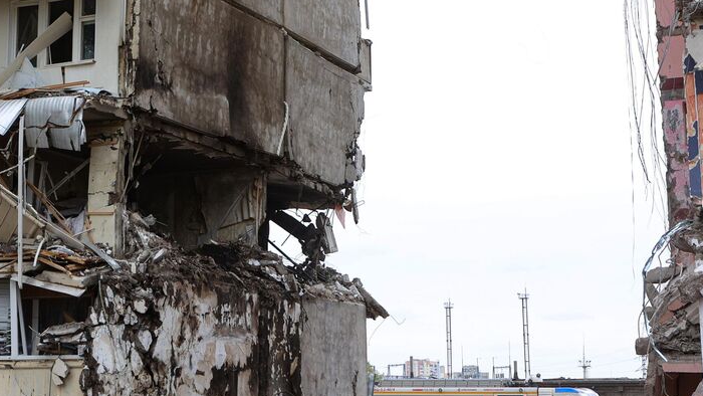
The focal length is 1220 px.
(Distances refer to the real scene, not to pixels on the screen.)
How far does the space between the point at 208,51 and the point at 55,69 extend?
3.54 m

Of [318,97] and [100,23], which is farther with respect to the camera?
[318,97]

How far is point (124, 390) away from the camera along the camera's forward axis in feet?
70.6

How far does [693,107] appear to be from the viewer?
16676 millimetres

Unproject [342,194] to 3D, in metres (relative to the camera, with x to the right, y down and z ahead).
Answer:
(-0.23, -0.09, 31.89)

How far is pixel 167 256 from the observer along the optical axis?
75.8 ft

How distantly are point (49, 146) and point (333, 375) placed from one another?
9944mm

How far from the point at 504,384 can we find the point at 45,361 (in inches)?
1322

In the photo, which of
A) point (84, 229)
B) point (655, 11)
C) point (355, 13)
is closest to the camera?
point (655, 11)

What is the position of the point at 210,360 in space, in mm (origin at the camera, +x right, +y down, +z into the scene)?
(-2748, 3153, 23678)

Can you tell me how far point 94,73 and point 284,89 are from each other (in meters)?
6.52

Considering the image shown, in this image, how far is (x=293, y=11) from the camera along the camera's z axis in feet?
96.7

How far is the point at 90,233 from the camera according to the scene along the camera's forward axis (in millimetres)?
22625

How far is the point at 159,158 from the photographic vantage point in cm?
2585

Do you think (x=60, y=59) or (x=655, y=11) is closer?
(x=655, y=11)

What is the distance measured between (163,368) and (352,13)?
1372 cm

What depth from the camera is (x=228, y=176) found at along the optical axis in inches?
1108

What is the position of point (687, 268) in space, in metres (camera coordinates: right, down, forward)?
(4.35, 0.91, 16.24)

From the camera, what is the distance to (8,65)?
924 inches

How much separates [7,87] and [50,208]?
2.77 metres

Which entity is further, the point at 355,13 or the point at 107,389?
the point at 355,13

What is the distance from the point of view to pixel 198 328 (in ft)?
76.5

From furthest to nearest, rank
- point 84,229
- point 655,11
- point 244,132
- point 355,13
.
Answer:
1. point 355,13
2. point 244,132
3. point 84,229
4. point 655,11
